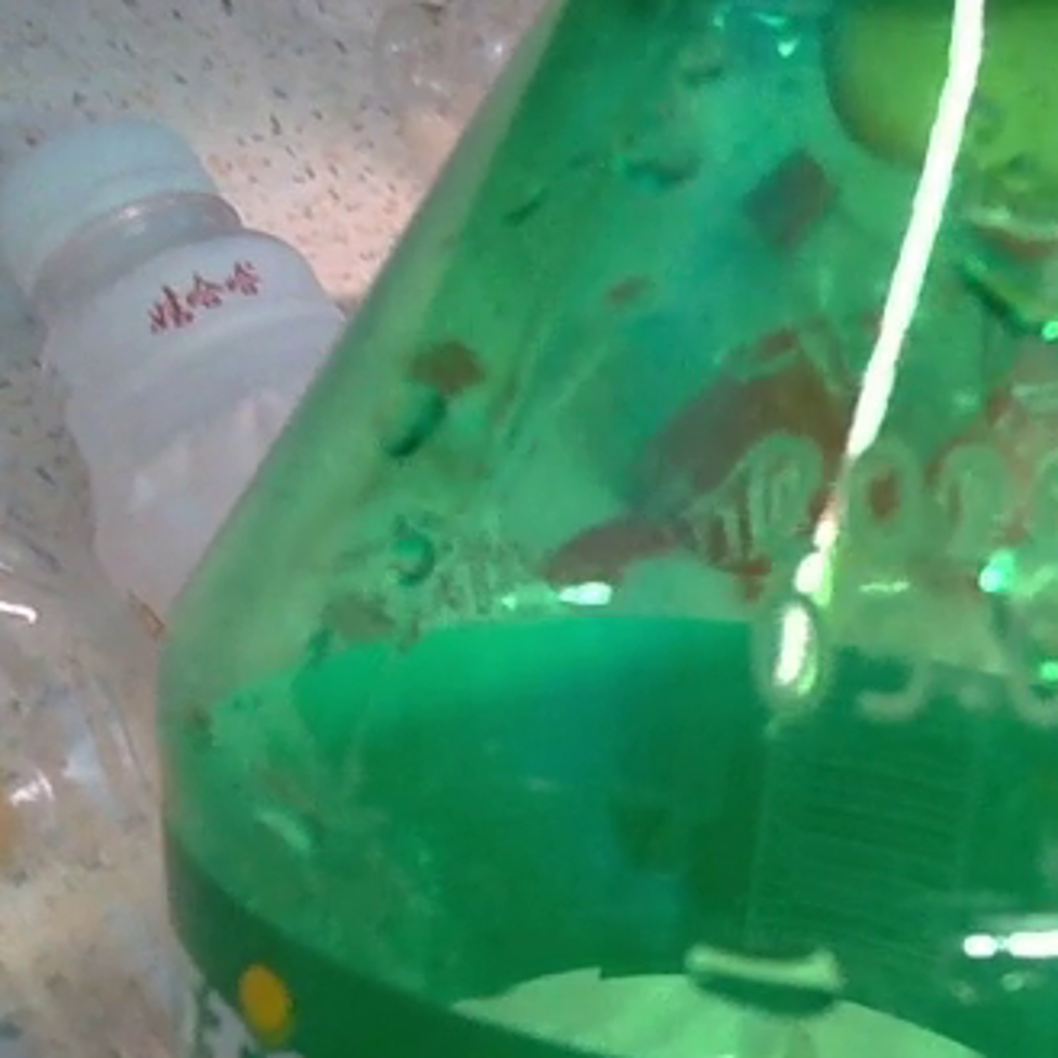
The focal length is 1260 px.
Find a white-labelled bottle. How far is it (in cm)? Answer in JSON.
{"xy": [188, 323], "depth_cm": 20.5}
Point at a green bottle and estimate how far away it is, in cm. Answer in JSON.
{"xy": [831, 799], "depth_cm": 4.9}
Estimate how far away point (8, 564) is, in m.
0.23
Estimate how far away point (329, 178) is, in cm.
30.4
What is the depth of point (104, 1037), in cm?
21.5
